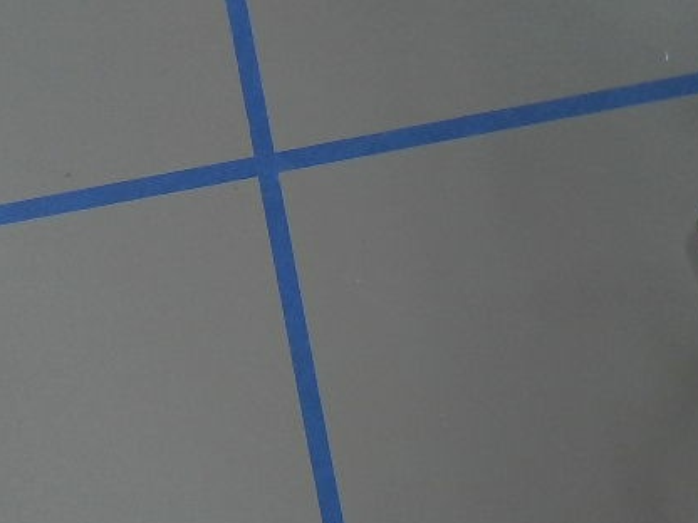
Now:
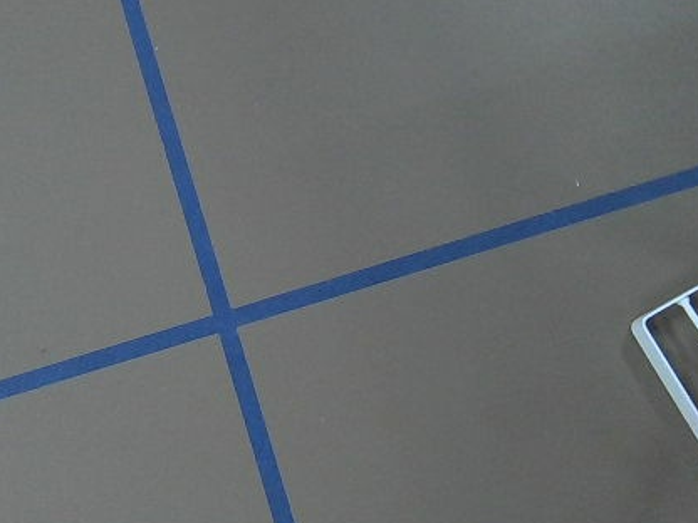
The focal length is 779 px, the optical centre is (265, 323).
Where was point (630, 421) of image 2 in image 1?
[681, 317]
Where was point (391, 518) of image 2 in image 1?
[418, 390]
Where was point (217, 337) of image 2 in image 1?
[256, 181]
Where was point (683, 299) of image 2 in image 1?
out of view
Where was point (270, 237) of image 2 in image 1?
[326, 77]
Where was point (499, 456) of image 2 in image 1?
[539, 338]
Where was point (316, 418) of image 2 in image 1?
[352, 278]
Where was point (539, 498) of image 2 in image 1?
[575, 386]
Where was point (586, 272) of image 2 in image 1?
[661, 154]
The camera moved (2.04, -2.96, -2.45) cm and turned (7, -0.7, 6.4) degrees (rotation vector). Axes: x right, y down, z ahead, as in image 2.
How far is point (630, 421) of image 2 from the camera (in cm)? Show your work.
Match in image 1: (681, 317)
Lens distortion: small
Without the rotation = (681, 317) rotated by (-7, 0.7, -6.4) degrees = (697, 365)
Parallax in x = 697 - 630 = 67 px
Pixels from centre = 697 - 265 = 432 px
Depth = (focal length * move right - pixels from centre * move ahead) / parallax = (779 * 2.04 - 432 * (-2.45)) / 67 = (1589.16 - (-1058.4)) / 67 = 2647.56 / 67 = 39.5 cm
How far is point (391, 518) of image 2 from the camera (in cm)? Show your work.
Match in image 1: (418, 390)
Lens distortion: small
Without the rotation = (418, 390) rotated by (-7, 0.7, -6.4) degrees = (443, 469)
Parallax in x = 443 - 391 = 52 px
Pixels from centre = 443 - 265 = 178 px
Depth = (focal length * move right - pixels from centre * move ahead) / parallax = (779 * 2.04 - 178 * (-2.45)) / 52 = (1589.16 - (-436.1)) / 52 = 2025.26 / 52 = 38.9 cm
